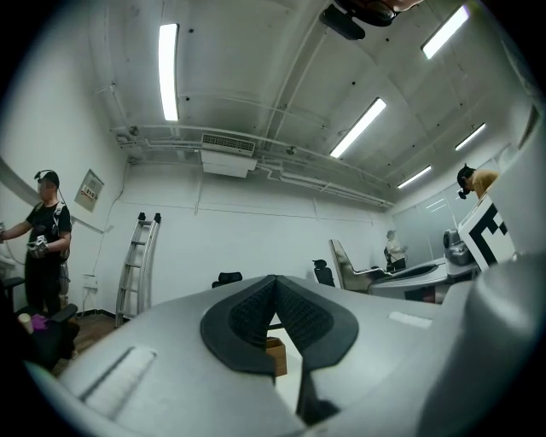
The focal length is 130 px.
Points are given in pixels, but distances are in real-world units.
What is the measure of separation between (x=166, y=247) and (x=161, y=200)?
2.564 metres

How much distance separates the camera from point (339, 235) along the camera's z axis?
857.0 centimetres

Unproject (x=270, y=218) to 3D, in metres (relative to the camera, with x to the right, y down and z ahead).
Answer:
(-0.507, 0.107, 7.232)

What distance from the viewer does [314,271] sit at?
22.275 ft

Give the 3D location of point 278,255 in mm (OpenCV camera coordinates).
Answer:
(-26, 2048, 6520)

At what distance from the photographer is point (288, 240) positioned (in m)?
7.067

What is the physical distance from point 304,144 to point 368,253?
31.246 ft

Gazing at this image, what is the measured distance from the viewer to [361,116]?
12.793 ft

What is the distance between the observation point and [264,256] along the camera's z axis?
6.256 meters

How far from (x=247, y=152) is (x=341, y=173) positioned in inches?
278.65

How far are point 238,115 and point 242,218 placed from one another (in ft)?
17.000

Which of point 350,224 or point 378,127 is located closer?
point 378,127

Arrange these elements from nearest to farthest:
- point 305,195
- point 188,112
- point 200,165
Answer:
point 188,112 < point 200,165 < point 305,195

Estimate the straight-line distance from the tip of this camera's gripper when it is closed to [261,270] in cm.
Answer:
639.9

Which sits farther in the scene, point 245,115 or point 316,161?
point 316,161

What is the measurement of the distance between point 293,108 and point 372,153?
7081 millimetres

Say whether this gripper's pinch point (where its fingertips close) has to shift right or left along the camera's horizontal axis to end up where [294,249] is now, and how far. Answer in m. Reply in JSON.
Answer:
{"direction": "right", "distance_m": 0.858}

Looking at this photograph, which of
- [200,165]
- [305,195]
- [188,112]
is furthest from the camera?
[305,195]

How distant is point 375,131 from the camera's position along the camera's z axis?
20.981 feet

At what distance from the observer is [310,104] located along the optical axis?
16.907ft

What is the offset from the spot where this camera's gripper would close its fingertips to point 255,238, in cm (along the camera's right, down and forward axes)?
(-120.8, 109.1, 635.8)

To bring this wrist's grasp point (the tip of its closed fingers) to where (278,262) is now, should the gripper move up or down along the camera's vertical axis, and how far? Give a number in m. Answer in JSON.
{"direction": "down", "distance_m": 2.311}

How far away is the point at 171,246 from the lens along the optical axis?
4.852 metres

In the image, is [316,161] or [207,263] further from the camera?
[316,161]

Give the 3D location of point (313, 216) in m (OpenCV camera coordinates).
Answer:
(2.278, 0.013, 8.379)

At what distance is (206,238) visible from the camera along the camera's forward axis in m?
5.613

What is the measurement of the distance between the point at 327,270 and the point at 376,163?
32.966ft
